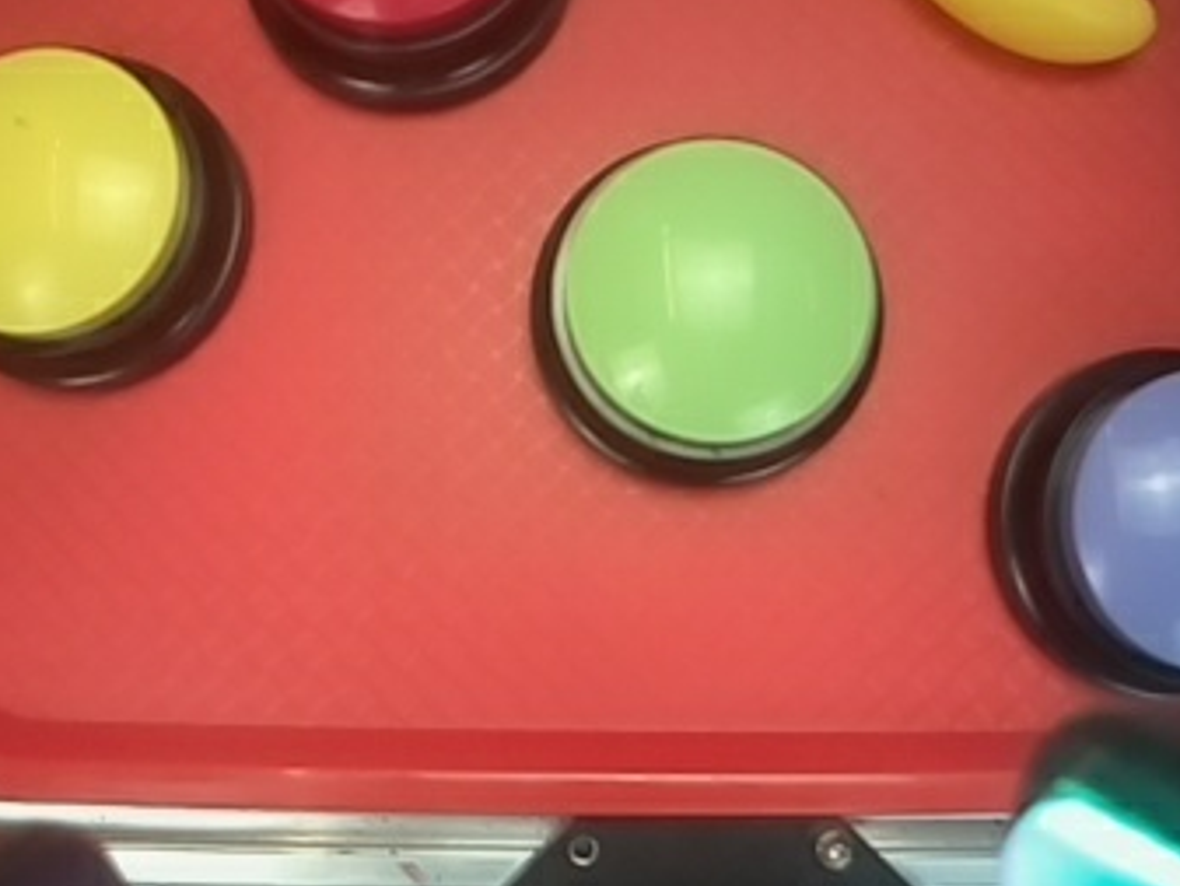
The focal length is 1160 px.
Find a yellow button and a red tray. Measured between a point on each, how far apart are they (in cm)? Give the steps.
Yellow button: at (43, 169), depth ≈ 26.3 cm
Red tray: at (323, 569), depth ≈ 28.8 cm
Difference in the image plane ≈ 11.2 cm
Depth difference = 28.8 - 26.3 = 2.5 cm
Distance = √(difference in the image plane² + depth difference²) = √(11.2² + 2.5²) = 11.5 cm
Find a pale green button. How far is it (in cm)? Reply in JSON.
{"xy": [712, 271], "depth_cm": 26.6}
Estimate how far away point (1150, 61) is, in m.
0.304
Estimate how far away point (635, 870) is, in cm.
26.4
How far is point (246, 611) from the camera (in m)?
0.287
